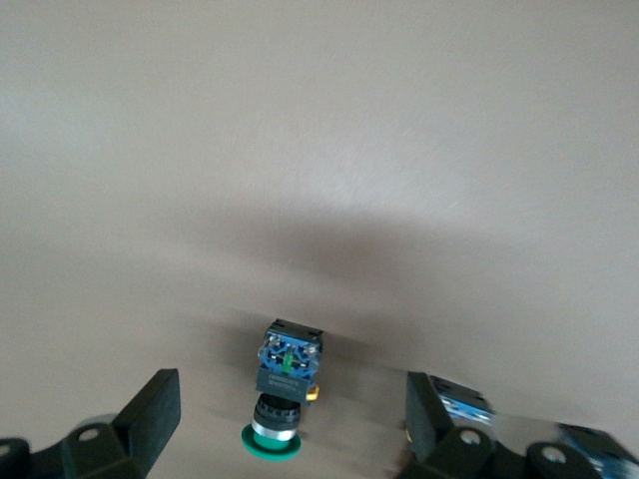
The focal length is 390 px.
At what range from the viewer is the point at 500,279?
0.241 meters

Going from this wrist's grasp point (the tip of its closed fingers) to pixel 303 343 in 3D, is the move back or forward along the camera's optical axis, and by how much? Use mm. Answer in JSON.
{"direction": "forward", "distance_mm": 68}

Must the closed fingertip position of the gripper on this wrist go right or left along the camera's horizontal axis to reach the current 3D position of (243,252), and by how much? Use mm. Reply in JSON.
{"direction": "left", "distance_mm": 42}

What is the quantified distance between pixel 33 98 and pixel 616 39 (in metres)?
0.372

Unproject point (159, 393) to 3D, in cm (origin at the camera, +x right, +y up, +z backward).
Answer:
(-5.5, -5.2, -13.1)

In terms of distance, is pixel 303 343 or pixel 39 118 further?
pixel 39 118

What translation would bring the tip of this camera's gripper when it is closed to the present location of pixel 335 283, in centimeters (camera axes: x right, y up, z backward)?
(2.0, 3.2, -8.9)

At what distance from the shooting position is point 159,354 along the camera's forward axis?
270 mm

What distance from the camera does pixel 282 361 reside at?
0.233 meters

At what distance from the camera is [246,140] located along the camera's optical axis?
250mm

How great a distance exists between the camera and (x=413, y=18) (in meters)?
0.233

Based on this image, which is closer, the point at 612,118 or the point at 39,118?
the point at 612,118

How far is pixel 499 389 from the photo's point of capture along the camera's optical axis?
247 millimetres

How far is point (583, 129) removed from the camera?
0.750ft

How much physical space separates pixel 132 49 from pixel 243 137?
0.311 ft

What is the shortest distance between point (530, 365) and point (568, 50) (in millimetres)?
193

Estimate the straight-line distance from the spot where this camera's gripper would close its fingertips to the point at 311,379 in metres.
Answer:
0.074

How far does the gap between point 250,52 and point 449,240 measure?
174 mm

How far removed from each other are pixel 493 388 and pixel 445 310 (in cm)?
6.0

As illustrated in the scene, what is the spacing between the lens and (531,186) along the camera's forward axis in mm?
235

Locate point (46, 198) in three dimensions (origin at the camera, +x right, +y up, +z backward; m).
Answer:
(-0.193, 0.030, -0.268)

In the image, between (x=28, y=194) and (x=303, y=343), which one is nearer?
(x=303, y=343)

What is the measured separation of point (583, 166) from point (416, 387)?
0.609ft

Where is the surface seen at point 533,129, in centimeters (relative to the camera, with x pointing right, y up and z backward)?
(12.8, 6.8, -23.2)

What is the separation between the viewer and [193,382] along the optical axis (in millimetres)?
269
